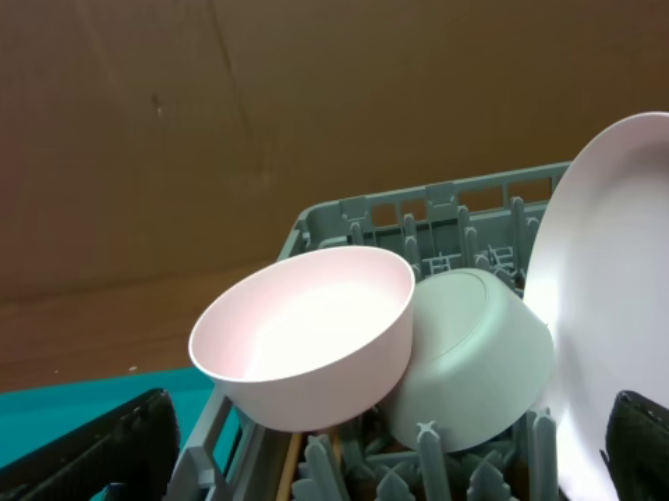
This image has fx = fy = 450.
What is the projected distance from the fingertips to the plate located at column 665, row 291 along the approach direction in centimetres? Close to 11.2cm.
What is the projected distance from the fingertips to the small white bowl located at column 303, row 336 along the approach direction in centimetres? Close to 14.4cm.
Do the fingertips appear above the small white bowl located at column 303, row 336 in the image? No.
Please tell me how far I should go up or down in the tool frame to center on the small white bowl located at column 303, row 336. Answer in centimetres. In the tool frame, the vertical correction needed to align with the small white bowl located at column 303, row 336 is 8.3cm down.
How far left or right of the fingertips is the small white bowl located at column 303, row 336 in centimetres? For the small white bowl located at column 303, row 336: 5.1cm to the left.
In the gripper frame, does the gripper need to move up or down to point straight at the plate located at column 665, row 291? To aim directly at the plate located at column 665, row 291, the end effector must shift, in its own frame, down.
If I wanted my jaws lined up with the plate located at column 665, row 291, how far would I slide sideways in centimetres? Looks like 12.8cm to the right.
